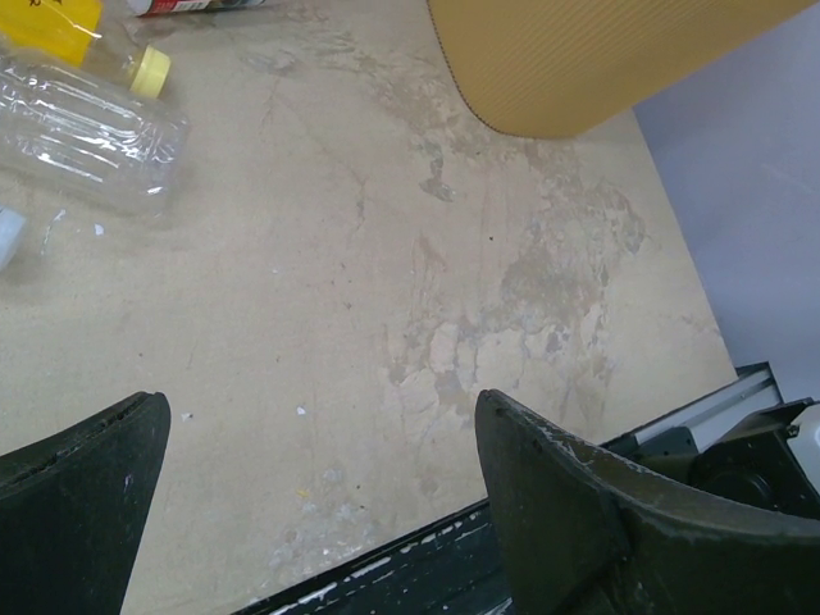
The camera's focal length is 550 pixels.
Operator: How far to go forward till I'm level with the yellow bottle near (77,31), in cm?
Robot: 24.0
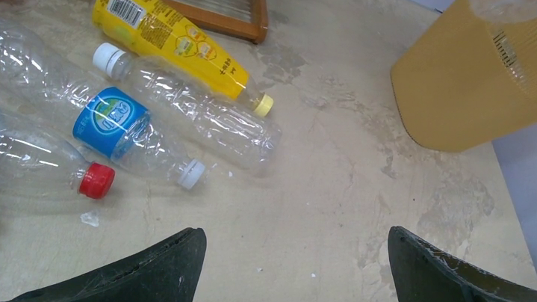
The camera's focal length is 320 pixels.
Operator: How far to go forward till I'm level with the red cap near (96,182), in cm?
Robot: 10.9
